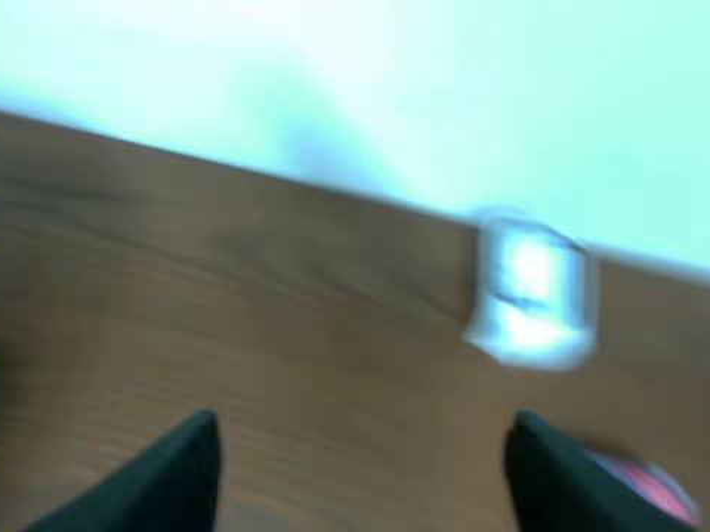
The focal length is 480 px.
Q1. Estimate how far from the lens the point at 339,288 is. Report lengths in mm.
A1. 511 mm

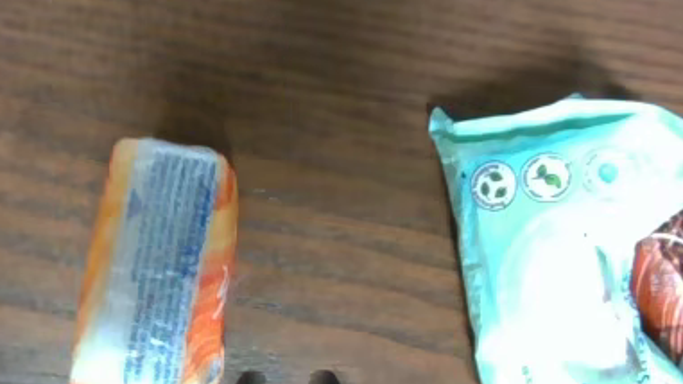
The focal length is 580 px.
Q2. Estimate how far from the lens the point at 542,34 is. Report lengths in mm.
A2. 207 mm

